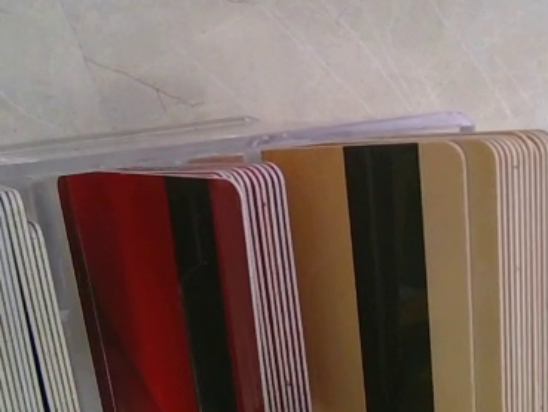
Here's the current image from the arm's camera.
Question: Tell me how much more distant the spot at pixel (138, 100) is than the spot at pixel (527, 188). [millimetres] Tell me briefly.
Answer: Around 60 millimetres, I think.

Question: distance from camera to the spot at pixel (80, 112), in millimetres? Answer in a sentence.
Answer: The camera is 138 millimetres from the spot at pixel (80, 112).

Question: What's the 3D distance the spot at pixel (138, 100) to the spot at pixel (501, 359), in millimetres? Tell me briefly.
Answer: Just about 99 millimetres.

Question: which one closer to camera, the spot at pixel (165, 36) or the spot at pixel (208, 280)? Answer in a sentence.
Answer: It's the spot at pixel (208, 280).

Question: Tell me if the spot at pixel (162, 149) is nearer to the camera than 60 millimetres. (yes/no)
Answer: no

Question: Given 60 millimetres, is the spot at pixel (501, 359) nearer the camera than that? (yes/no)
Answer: no

